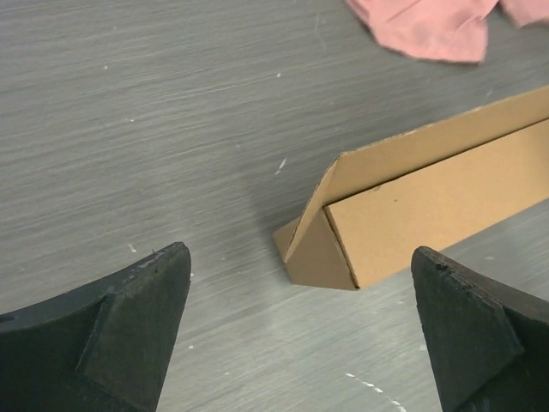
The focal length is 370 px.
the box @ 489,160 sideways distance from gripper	14.4 centimeters right
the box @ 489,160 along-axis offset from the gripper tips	12.9 centimeters
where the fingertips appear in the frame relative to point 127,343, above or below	above
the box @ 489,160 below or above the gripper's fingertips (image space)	above
